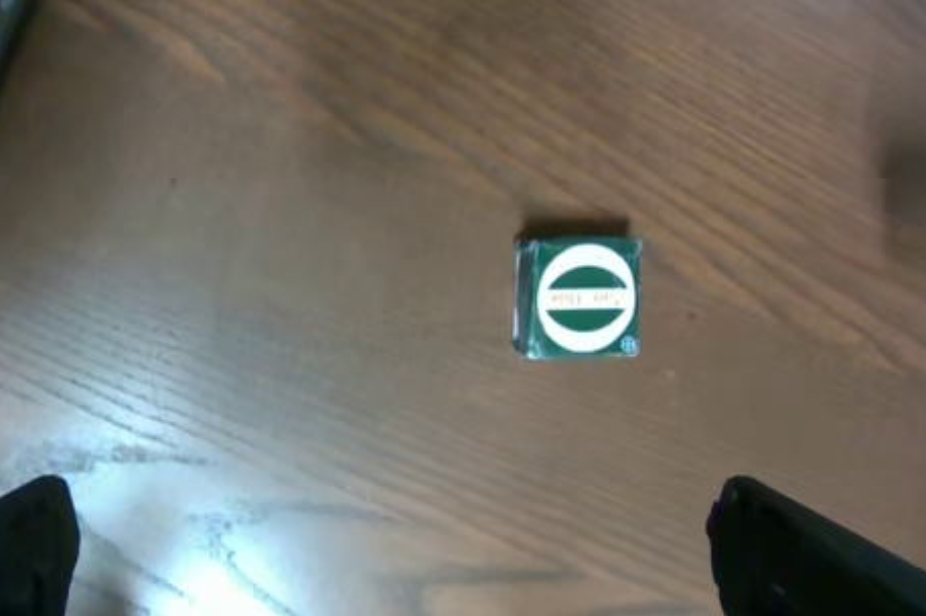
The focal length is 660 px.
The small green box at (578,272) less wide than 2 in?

no

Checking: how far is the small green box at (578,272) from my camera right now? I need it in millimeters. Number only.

342

